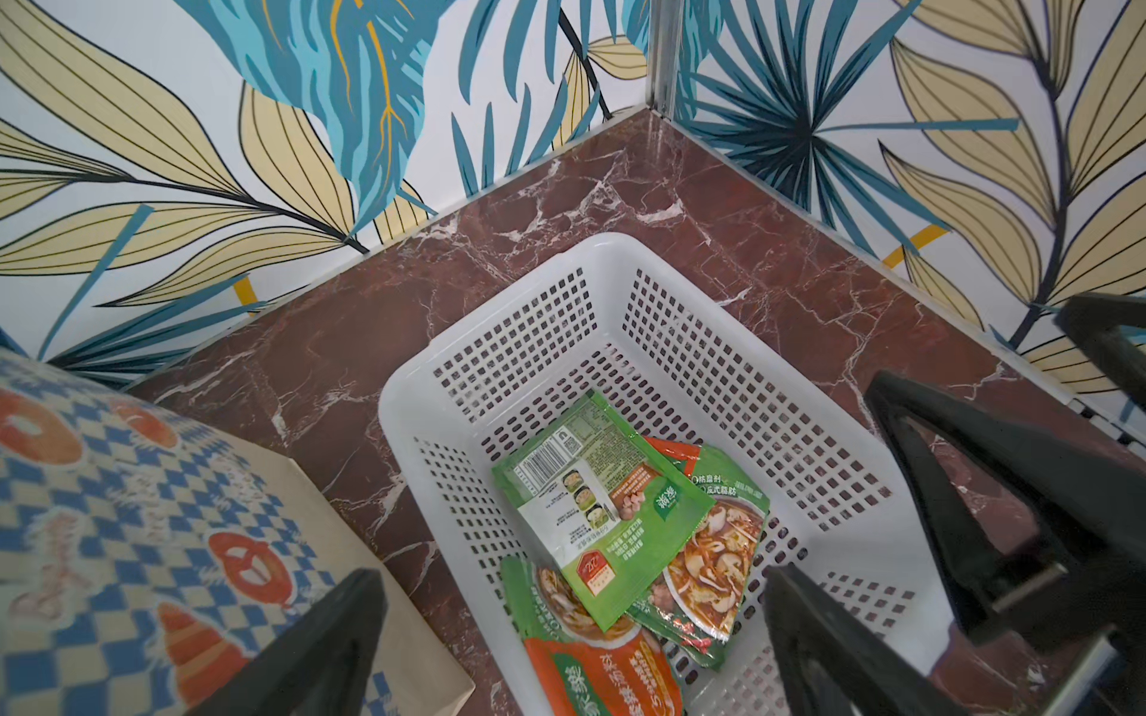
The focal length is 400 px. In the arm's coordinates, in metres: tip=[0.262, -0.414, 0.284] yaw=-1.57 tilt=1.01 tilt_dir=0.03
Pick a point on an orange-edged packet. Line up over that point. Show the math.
Orange-edged packet: at (602, 672)
Spot straight below the gripper: (590, 605)
Error right in the picture ≈ 0.007 m
Error up in the picture ≈ -0.036 m
Picture right, in the arm's axes = (cos(yaw), sin(yaw)) = (cos(-1.57), sin(-1.57)) = (0.001, -1.000)
Picture up, in the arm's axes = (-sin(yaw), cos(yaw)) = (1.000, 0.001)
Move = error right · picture right + error up · picture up = 0.007 · (0.001, -1.000) + (-0.036) · (1.000, 0.001) = (-0.036, -0.007) m
Target = tip + move = (0.262, -0.414) + (-0.036, -0.007) = (0.226, -0.421) m
Length of the move = √((-0.036)² + (-0.007)²) = 0.037 m
Lined up already (within 0.02 m)? 0.037 ≥ 0.02, so no
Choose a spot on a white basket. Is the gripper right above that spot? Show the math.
White basket: at (606, 324)
Spot straight below the gripper: (590, 605)
Error right in the picture ≈ 0.025 m
Error up in the picture ≈ 0.248 m
Picture right, in the arm's axes = (cos(yaw), sin(yaw)) = (cos(-1.57), sin(-1.57)) = (0.001, -1.000)
Picture up, in the arm's axes = (-sin(yaw), cos(yaw)) = (1.000, 0.001)
Move = error right · picture right + error up · picture up = 0.025 · (0.001, -1.000) + 0.248 · (1.000, 0.001) = (0.248, -0.025) m
Target = tip + move = (0.262, -0.414) + (0.248, -0.025) = (0.510, -0.439) m
Length of the move = √(0.248² + (-0.025)²) = 0.249 m
Lined up (within 0.02 m)? 0.249 ≥ 0.02, so no
